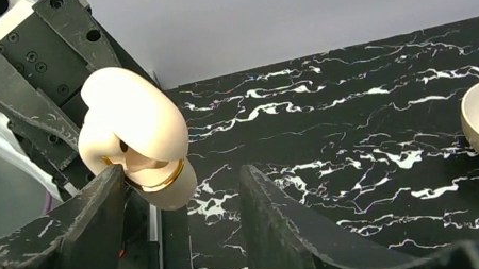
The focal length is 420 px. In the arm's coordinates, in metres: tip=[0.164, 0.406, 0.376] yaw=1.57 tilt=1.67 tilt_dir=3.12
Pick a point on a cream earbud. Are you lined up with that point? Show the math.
Cream earbud: at (133, 130)
Spot straight below the gripper: (181, 172)
Offset right in the image ≈ -0.010 m
Offset up in the image ≈ 0.000 m
Image right, in the arm's axes = (cos(yaw), sin(yaw)) = (cos(1.57), sin(1.57)) = (0.001, 1.000)
Image up, in the arm's axes = (-sin(yaw), cos(yaw)) = (-1.000, 0.001)
Move = offset right × image right + offset up × image up = -0.010 × (0.001, 1.000) + 0.000 × (-1.000, 0.001) = (0.000, -0.010) m
New position = tip + move = (0.164, 0.406) + (0.000, -0.010) = (0.164, 0.396) m
Length of the move = √(0.000² + (-0.010)²) = 0.010 m
Lined up (within 0.02 m)? 0.010 < 0.02, so yes
